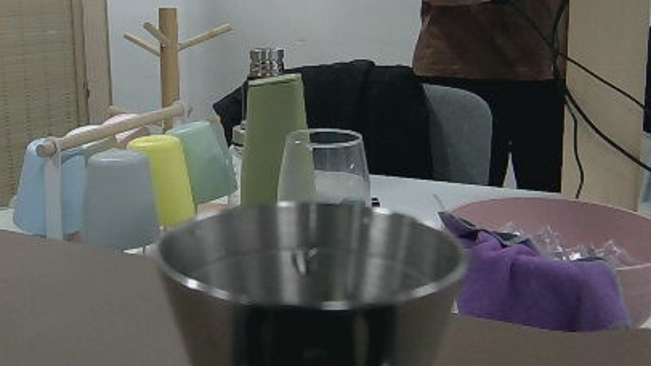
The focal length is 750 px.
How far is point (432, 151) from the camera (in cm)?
131.5
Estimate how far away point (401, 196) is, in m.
1.110
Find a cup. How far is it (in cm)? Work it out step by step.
Position in the image: (119, 220)
Endpoints: (85, 199), (154, 199)
Apparent size = 154 - 85 = 69 px
Actual size: about 6.4 cm
Depth = focal length * actual size / apparent size = 750 * 6.4 / 69 = 69.6 cm
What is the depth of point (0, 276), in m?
0.569
